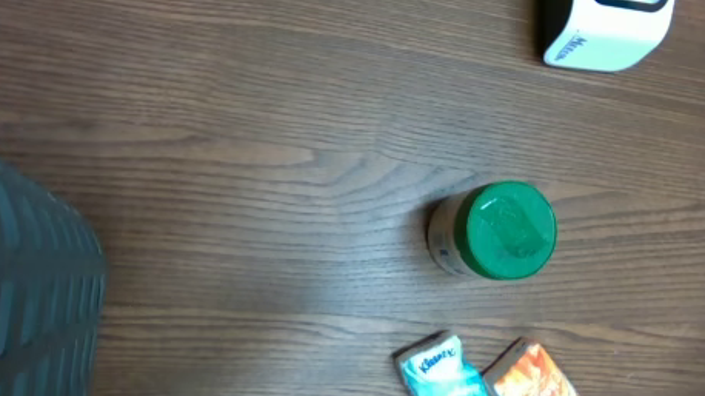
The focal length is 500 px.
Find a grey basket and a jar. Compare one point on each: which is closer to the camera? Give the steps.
Grey basket: at (14, 262), depth ≈ 17.2 cm
Jar: at (494, 224), depth ≈ 32.2 cm
Depths: 17.2 < 32.2
Closer: grey basket
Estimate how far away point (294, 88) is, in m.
0.372
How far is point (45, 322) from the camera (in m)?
0.210
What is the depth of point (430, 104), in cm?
40.1
